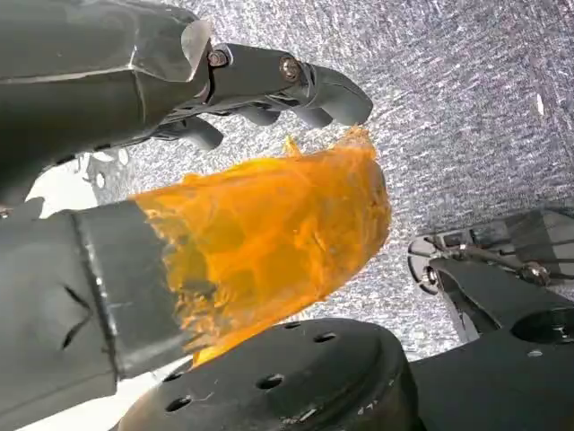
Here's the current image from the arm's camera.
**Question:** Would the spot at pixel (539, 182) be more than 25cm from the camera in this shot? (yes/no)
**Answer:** Yes

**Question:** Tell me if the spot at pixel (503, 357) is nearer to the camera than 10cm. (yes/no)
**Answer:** No

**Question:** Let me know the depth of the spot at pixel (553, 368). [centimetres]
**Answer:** Maybe 16.6cm.

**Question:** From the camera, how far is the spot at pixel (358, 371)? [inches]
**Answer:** The camera is 4.7in from the spot at pixel (358, 371).

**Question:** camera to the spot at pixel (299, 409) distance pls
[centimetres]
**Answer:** 10.7cm or so.

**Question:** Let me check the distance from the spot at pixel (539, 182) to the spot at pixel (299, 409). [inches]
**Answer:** 19.3in

